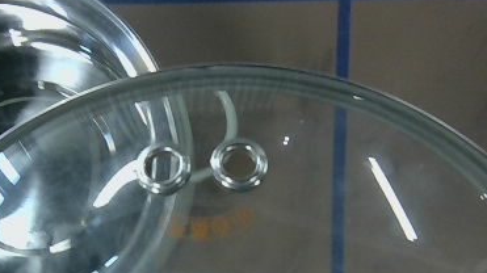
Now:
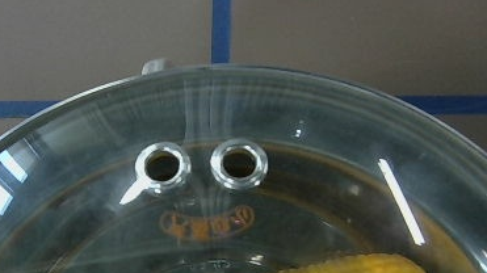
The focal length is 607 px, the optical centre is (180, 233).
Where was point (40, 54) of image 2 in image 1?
out of view
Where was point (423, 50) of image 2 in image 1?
out of view
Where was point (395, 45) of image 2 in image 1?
out of view
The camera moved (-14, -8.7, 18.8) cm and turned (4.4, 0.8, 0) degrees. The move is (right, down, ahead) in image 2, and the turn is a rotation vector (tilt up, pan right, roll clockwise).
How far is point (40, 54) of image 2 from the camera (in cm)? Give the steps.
In image 1: out of view, so can't triangulate
Estimated depth ≈ 33.3 cm
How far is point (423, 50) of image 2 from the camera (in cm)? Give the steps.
In image 1: out of view, so can't triangulate
Estimated depth ≈ 32.0 cm
